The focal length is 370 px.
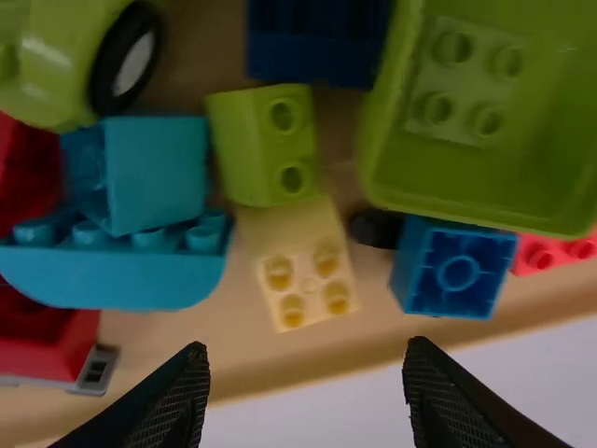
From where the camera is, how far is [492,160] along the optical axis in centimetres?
11.0

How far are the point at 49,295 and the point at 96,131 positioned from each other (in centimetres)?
5.1

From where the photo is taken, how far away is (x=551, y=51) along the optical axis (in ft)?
0.32

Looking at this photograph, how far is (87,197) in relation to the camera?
10.6 centimetres

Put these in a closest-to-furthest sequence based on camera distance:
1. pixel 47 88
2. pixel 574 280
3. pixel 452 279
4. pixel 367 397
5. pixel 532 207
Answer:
pixel 47 88, pixel 532 207, pixel 452 279, pixel 574 280, pixel 367 397

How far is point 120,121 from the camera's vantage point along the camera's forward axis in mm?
91

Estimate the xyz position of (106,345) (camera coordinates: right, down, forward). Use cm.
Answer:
(-8.3, 4.9, 15.0)

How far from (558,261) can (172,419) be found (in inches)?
5.69

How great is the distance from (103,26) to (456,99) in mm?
90

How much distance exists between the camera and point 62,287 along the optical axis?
0.347ft

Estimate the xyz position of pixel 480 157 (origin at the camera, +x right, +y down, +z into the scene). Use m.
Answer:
(0.053, -0.021, 0.110)

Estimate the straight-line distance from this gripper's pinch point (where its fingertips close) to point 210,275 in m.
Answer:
0.04

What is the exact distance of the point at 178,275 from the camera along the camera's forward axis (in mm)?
109

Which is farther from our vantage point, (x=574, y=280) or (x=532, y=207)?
(x=574, y=280)

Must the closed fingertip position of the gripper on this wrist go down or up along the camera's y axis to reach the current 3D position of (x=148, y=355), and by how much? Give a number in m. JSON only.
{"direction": "down", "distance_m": 0.020}

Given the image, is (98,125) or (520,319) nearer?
(98,125)

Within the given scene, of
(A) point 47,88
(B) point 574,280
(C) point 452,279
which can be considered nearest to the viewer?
(A) point 47,88

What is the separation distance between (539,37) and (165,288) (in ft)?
0.42

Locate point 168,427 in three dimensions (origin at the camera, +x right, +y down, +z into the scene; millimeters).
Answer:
(-27, 39, 70)

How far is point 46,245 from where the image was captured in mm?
103

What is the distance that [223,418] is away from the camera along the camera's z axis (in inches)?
6.87

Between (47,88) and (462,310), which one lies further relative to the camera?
(462,310)

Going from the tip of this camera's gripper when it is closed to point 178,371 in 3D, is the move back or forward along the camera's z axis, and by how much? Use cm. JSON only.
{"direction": "back", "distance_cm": 2.0}

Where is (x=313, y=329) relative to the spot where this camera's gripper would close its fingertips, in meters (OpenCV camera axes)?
(0.003, 0.009, 0.061)

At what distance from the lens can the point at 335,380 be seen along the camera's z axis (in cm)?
16.4

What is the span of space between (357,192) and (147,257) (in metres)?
0.07

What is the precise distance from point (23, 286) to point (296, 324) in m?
0.08
